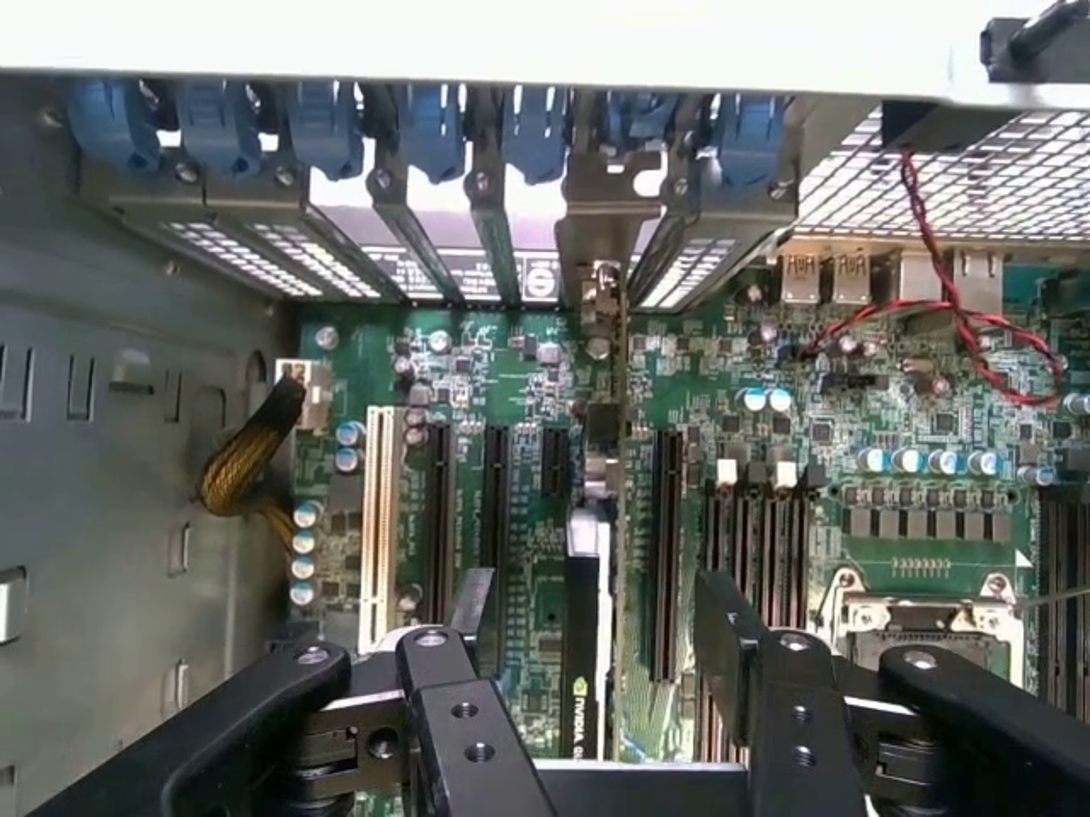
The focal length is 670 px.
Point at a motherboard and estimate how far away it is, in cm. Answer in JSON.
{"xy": [864, 484], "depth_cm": 24.4}
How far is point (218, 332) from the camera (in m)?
0.20
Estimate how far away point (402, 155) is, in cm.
12.8
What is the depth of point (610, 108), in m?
0.13
